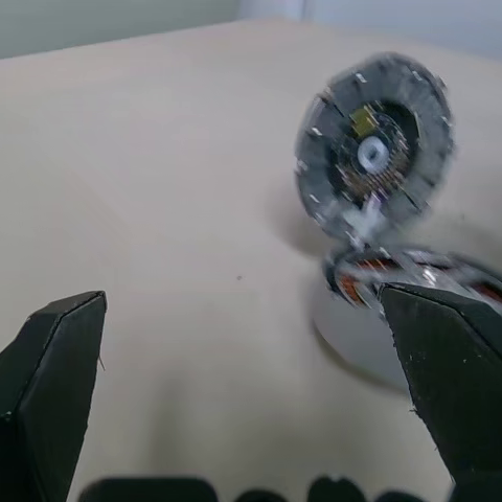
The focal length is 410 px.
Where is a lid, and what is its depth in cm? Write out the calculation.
Location: (372, 154)
Edge pixels: (329, 234), (415, 62)
Size in the image = sqrt((415 - 329)**2 + (234 - 62)**2) = 192 px
Actual size ~ 8.5 cm
Distance = focal length * actual size / size in the image = 410 * 8.5 / 192 = 18.2 cm
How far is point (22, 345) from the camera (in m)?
0.071
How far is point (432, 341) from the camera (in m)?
0.083
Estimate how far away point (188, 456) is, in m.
0.142
